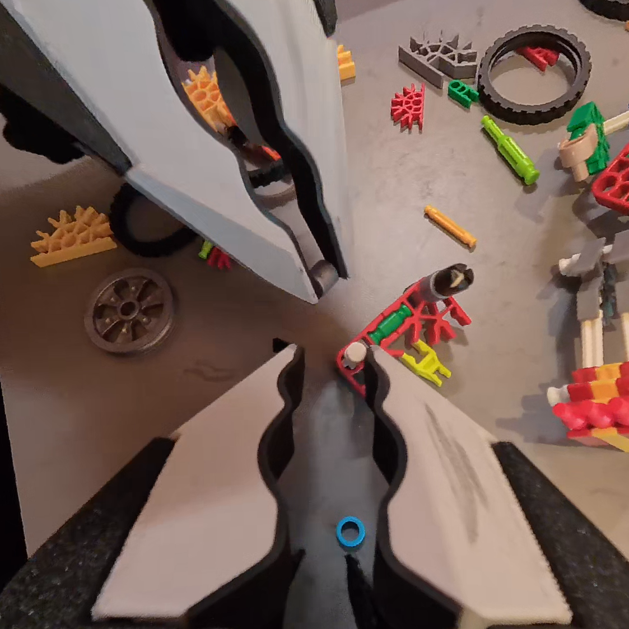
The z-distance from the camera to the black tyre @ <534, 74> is 8.6 inches.
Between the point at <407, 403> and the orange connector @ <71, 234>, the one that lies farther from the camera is the orange connector @ <71, 234>.
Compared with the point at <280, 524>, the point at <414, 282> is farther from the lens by 4.4 inches.
